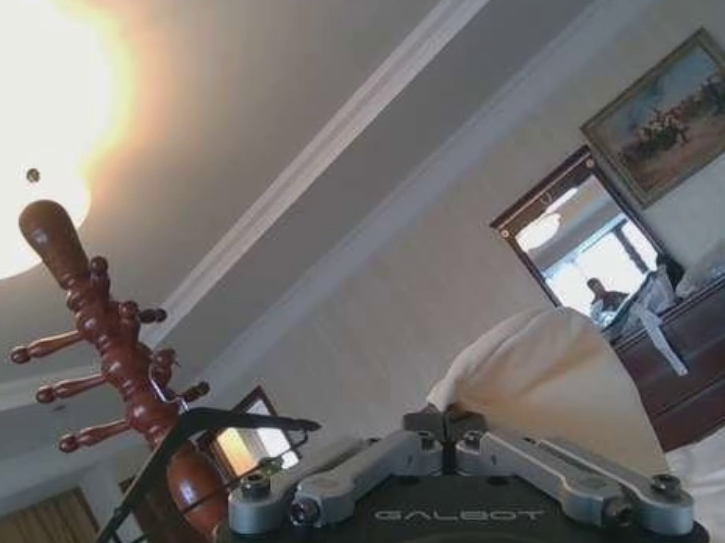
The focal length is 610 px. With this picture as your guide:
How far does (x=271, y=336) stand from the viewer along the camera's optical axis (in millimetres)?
4924

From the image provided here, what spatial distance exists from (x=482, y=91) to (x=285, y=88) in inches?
53.29

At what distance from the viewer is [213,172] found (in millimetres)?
3022

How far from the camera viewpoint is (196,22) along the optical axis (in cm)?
216.9

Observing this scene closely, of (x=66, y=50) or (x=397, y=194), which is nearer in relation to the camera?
(x=66, y=50)

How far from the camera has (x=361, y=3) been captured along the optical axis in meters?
2.548

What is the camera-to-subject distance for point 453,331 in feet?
13.374

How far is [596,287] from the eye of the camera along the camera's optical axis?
351.9cm

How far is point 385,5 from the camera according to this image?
2.640m

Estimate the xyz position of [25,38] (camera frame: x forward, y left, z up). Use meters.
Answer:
(1.881, 0.989, 0.689)

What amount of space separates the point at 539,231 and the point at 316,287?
5.735ft

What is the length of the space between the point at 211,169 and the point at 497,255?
1.854 metres

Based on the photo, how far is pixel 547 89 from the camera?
363.8 cm

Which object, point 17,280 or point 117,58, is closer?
point 117,58

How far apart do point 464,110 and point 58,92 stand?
228.7 centimetres

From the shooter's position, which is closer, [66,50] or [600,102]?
[66,50]

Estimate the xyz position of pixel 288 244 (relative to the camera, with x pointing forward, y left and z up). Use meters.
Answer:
(3.931, 0.462, 0.171)
